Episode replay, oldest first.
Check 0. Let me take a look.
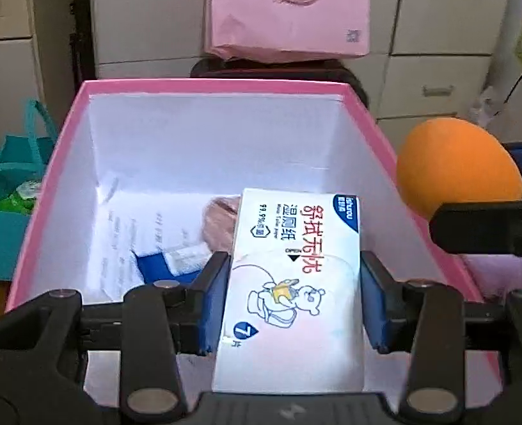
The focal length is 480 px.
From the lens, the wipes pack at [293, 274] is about 14.7 cm away.
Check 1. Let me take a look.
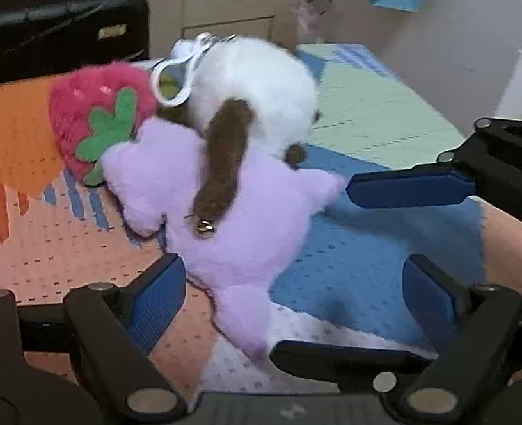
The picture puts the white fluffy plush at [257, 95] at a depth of 22.4 cm.
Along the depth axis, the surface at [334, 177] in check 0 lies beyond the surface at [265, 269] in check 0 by 24.0 cm.
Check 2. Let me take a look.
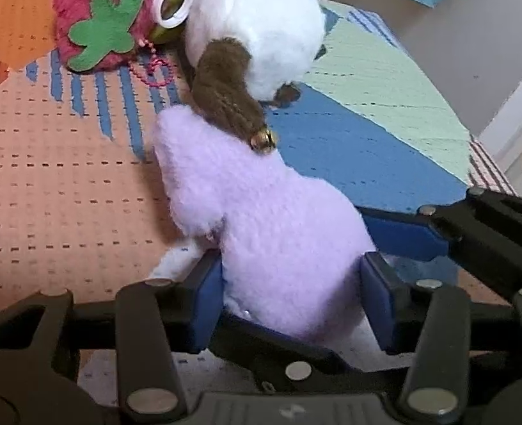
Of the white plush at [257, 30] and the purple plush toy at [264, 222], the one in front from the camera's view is the purple plush toy.
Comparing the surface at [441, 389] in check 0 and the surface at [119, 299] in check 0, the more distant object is the surface at [119, 299] in check 0.
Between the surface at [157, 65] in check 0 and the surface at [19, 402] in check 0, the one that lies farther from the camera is the surface at [157, 65] in check 0.
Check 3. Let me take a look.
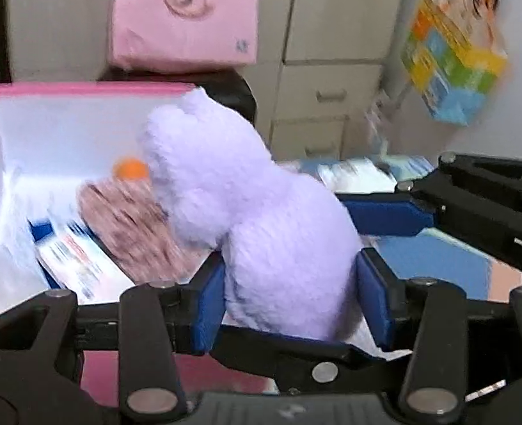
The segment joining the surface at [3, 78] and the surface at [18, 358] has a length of 120.5 cm.
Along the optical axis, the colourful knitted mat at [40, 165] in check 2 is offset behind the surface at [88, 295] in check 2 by 2.5 cm.
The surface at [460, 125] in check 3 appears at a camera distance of 109.0 cm.
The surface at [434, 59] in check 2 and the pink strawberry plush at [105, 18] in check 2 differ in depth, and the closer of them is the pink strawberry plush at [105, 18] in check 2.
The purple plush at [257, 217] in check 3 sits 15.1 cm from the camera.
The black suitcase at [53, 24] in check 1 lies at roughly 68.5 cm from the camera.
